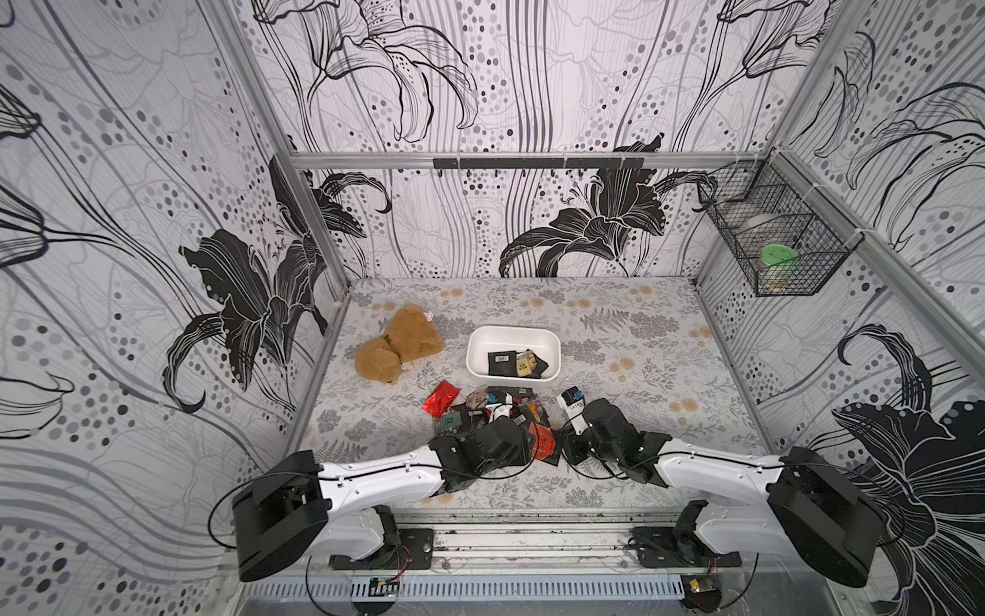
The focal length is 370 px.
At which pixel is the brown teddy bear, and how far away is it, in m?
(412, 334), 0.971 m
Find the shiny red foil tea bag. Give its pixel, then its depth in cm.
(439, 401), 94.3 cm
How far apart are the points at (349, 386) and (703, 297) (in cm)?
113.8
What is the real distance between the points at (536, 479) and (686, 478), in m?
0.362
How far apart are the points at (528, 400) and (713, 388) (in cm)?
49.4
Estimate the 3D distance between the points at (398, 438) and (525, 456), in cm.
34.4
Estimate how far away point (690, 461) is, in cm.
56.5
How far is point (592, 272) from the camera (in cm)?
125.4
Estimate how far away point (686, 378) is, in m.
1.006
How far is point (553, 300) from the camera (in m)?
1.186
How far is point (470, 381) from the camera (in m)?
1.002
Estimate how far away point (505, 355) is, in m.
1.034
